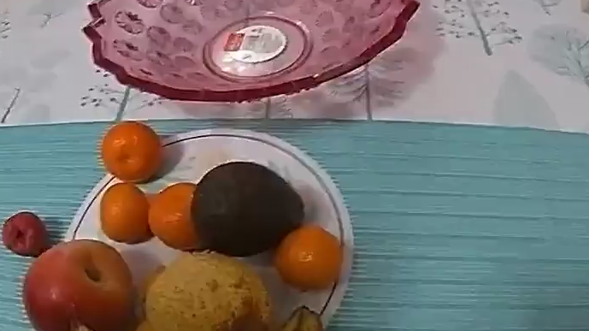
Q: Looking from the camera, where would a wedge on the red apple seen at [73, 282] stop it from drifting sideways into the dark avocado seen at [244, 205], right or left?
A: Right.
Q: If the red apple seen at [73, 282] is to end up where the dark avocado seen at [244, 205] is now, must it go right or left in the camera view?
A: Right.
